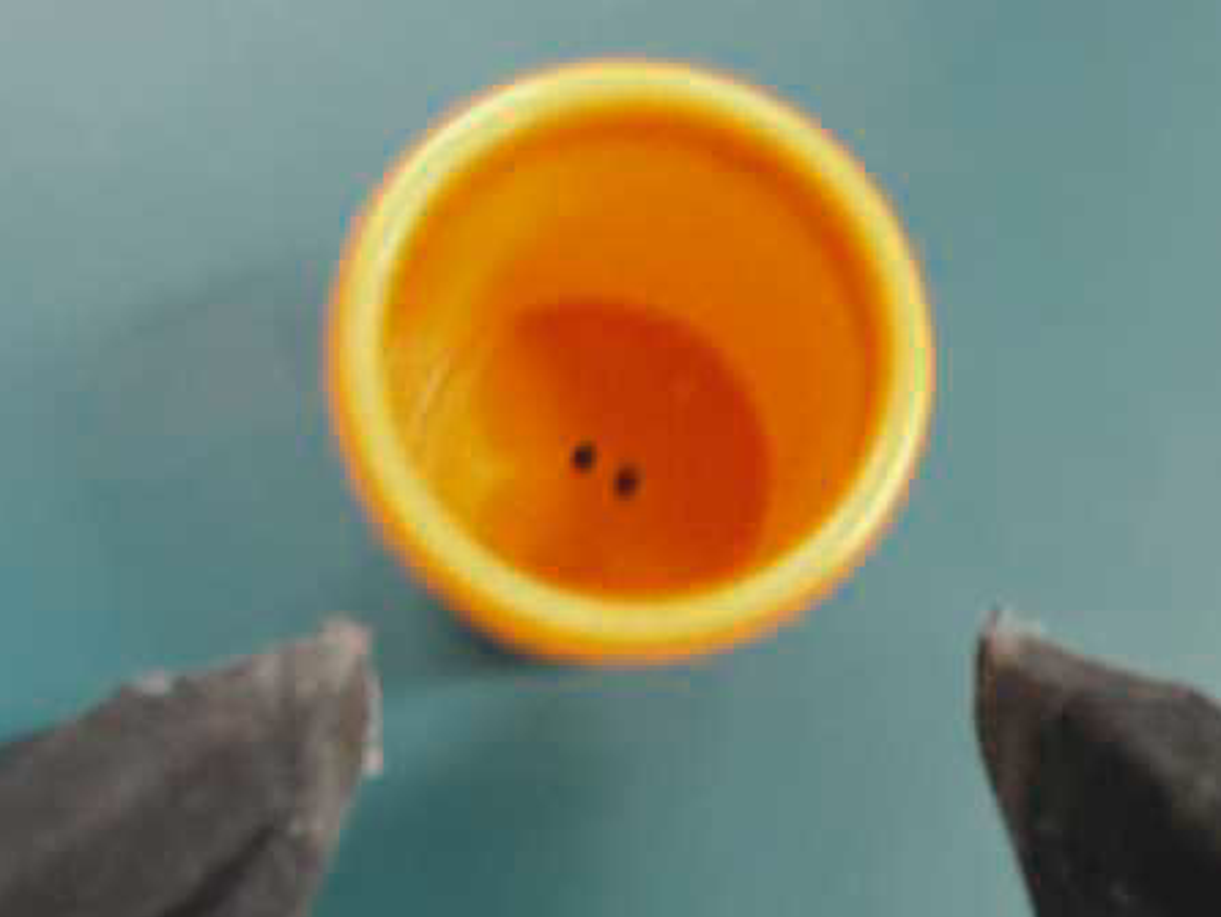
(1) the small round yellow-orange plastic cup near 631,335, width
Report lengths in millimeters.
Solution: Something like 59 mm.
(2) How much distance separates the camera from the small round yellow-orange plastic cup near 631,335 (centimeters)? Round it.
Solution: Looks like 21 cm.
